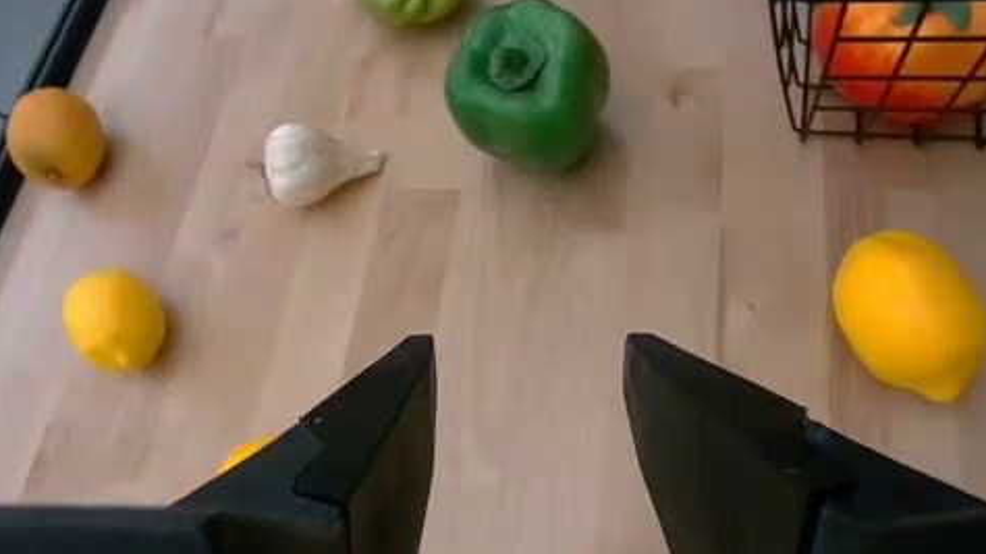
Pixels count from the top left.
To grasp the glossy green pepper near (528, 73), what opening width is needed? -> 0.076 metres.
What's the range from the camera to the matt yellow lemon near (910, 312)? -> 0.252 metres.
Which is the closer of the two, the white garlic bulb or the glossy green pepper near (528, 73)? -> The glossy green pepper.
